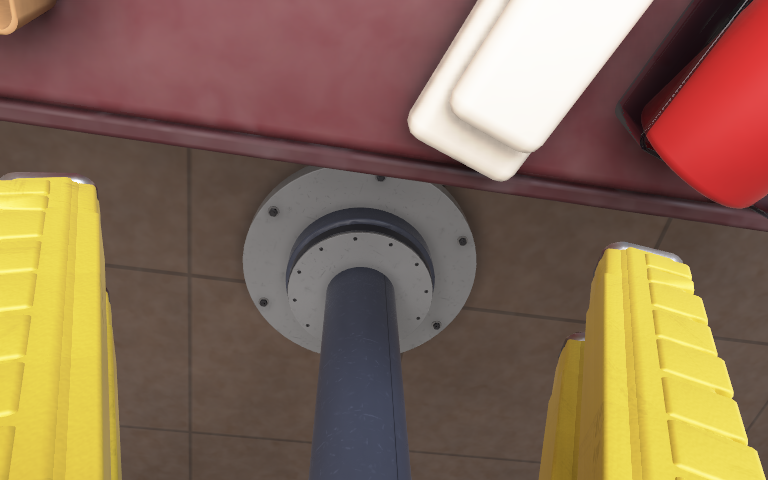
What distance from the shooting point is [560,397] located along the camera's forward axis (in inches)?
5.22

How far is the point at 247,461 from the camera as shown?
5.442ft

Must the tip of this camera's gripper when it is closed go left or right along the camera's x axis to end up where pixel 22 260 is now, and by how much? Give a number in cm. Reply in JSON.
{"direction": "left", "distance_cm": 5.4}

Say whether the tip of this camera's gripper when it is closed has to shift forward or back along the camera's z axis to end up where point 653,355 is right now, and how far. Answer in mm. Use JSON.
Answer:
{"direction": "back", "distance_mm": 46}

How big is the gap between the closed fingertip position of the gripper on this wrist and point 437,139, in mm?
229

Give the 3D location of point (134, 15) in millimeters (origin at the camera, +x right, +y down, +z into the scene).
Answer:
(-156, -140, 343)

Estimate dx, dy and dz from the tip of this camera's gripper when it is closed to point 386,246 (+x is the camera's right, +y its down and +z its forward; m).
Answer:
(0.013, 0.003, 0.987)

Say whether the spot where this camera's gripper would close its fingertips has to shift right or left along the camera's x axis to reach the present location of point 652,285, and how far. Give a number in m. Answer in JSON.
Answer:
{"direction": "right", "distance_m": 0.068}

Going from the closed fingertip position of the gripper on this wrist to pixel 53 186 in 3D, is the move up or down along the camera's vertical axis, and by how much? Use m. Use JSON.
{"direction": "up", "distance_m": 0.022}

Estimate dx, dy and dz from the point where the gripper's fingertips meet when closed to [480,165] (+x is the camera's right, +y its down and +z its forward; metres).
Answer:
(0.073, -0.061, 0.223)

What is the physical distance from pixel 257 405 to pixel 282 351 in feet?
0.705

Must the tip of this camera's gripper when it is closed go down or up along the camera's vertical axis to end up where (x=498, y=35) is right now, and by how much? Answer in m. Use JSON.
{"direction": "up", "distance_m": 0.124}

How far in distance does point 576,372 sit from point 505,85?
0.214m

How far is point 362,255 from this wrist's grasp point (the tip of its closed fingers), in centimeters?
99.7

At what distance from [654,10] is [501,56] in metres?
0.126

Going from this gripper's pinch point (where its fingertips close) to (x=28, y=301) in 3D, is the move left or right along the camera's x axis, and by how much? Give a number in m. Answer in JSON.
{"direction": "left", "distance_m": 0.048}

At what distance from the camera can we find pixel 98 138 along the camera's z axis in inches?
44.92

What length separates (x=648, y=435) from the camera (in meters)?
0.083

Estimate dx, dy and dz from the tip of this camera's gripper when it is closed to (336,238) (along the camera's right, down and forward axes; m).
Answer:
(-0.089, -0.014, 0.973)

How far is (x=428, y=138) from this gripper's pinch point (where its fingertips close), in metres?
0.229
